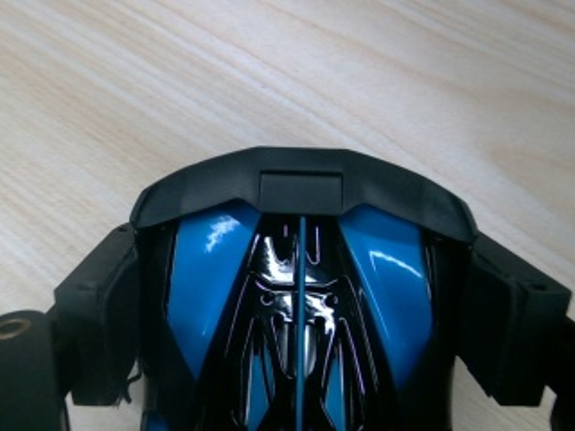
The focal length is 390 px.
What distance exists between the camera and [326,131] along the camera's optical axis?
0.122 meters

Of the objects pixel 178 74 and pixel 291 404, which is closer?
pixel 291 404

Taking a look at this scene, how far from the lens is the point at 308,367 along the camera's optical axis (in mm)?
74

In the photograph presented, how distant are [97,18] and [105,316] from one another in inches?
4.47

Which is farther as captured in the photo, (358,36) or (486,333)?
(358,36)

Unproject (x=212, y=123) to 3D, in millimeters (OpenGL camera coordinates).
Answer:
(-24, 29, -121)

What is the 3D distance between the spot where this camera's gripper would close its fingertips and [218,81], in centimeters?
5.6

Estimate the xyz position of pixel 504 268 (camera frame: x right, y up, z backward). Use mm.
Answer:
(38, -9, -72)

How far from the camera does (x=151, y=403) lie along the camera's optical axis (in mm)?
75

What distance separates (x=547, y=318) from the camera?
0.219 feet

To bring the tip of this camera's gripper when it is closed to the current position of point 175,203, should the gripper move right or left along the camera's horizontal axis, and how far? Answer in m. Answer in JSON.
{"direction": "left", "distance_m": 0.022}

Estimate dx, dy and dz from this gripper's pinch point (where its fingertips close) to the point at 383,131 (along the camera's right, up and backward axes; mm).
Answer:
(30, 32, -10)

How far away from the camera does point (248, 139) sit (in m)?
0.120

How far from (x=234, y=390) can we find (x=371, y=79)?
0.328ft

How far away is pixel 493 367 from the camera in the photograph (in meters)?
0.072

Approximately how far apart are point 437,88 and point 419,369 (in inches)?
3.49

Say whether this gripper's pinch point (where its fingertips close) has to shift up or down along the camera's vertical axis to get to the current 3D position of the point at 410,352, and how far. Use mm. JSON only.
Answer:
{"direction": "down", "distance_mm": 19}

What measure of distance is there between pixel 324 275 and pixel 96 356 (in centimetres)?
4.3

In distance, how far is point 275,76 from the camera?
0.126m

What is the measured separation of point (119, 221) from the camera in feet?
0.370

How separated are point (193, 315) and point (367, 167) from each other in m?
0.044

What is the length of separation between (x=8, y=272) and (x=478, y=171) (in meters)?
0.142

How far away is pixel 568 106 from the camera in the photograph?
0.126 meters

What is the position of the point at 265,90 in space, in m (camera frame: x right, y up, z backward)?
(-0.007, 0.040, -0.124)
